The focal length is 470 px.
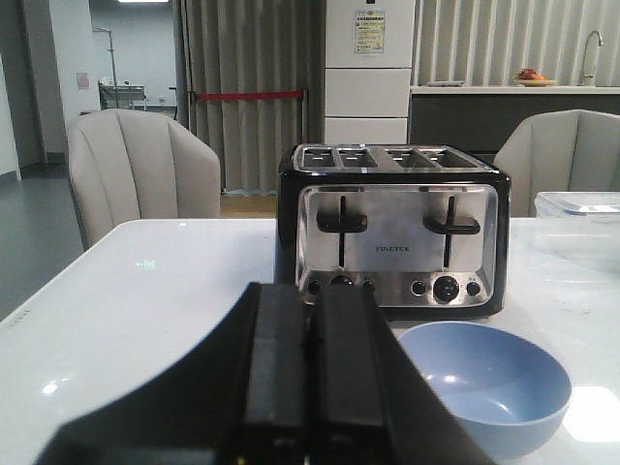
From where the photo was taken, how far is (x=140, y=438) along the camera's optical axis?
2.38 inches

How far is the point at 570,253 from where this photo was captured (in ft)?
2.52

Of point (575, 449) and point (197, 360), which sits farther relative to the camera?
point (575, 449)

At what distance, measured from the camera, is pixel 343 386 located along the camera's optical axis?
0.258 ft

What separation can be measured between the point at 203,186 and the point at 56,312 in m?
1.10

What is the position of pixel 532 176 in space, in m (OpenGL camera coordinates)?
(0.782, 0.121, -1.688)

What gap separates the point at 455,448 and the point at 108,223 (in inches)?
58.50

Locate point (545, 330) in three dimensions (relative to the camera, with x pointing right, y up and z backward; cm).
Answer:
(26.2, -13.4, -53.5)

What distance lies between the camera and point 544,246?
2.623ft

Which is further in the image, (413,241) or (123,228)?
(123,228)

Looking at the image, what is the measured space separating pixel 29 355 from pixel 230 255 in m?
0.32

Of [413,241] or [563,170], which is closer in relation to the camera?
[413,241]

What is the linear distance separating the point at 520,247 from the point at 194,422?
816 mm

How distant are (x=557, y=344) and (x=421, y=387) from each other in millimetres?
504

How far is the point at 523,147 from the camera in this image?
5.524 ft

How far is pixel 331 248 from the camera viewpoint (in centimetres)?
52.1

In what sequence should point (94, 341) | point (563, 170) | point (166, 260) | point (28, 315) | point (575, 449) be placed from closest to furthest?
point (575, 449), point (94, 341), point (28, 315), point (166, 260), point (563, 170)

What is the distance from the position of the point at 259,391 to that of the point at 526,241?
84.0cm

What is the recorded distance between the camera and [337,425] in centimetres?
7.1

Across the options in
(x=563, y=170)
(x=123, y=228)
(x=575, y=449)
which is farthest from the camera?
(x=563, y=170)

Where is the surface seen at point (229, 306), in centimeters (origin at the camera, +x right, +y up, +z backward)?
(-10.1, -11.8, -58.7)

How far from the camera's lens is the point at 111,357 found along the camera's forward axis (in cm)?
48.0

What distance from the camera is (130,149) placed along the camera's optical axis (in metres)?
1.54
